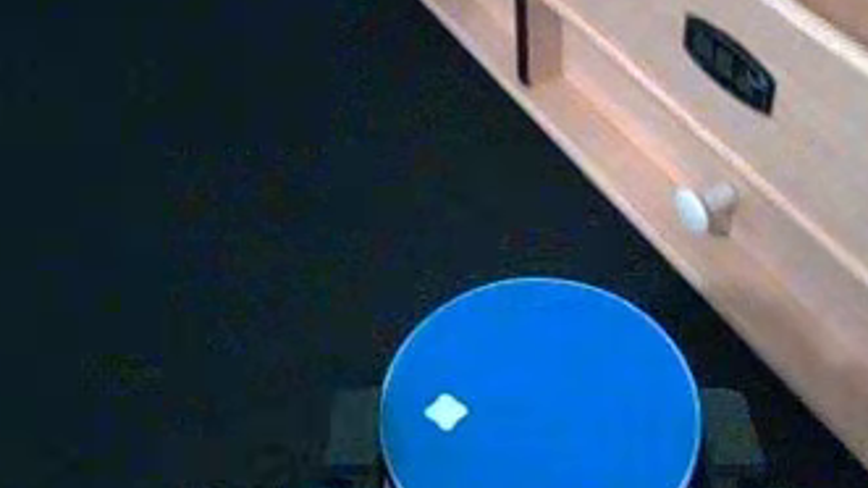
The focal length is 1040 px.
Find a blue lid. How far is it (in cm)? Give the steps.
Location: (541, 410)
Edges: (381, 421), (698, 421)
Span in pixels = 698 - 381 = 317 px
True span ~ 4.6 cm
Depth = focal length * true span / span in pixels = 1040 * 4.6 / 317 = 15.1 cm
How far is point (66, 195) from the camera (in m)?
0.31
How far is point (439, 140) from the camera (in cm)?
32.0
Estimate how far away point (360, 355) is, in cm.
26.3
